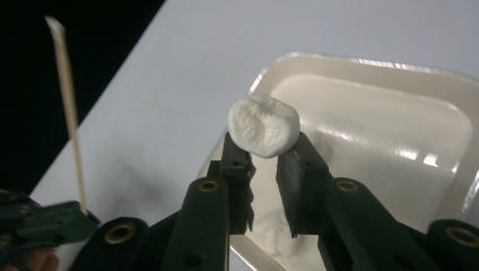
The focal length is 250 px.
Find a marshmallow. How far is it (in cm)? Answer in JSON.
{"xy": [262, 132], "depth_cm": 8.8}
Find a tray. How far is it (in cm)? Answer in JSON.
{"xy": [363, 70], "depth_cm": 16.6}
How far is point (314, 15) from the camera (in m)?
0.231
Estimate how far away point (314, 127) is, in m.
0.180
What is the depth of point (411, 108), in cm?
15.0
